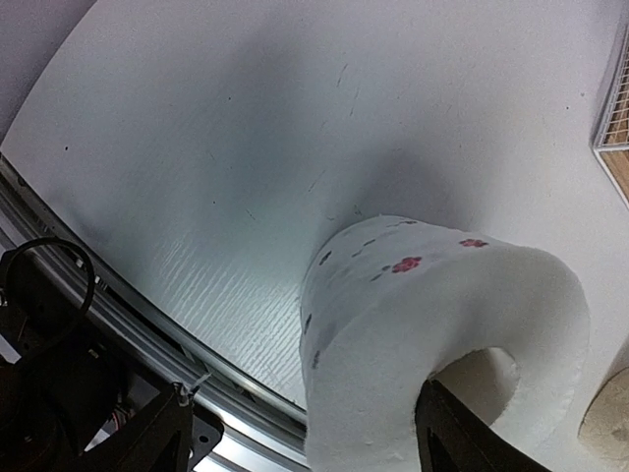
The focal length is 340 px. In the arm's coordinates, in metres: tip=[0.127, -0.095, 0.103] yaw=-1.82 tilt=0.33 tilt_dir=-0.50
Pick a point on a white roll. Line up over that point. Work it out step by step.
White roll: pixel (405, 295)
Spot straight below the gripper: (303, 403)
Error right in the image ≈ 0.026 m
Error up in the image ≈ 0.036 m
Image right, in the arm's axes = (cos(yaw), sin(yaw)) = (cos(-1.82), sin(-1.82)) = (-0.247, -0.969)
Image up, in the arm's axes = (-sin(yaw), cos(yaw)) = (0.969, -0.247)
Move = error right × image right + error up × image up = 0.026 × (-0.247, -0.969) + 0.036 × (0.969, -0.247) = (0.028, -0.034) m
Target = tip + move = (0.127, -0.095) + (0.028, -0.034) = (0.155, -0.129) m
Length of the move = √(0.028² + (-0.034)²) = 0.044 m
Lined up already (within 0.02 m)? 0.044 ≥ 0.02, so no
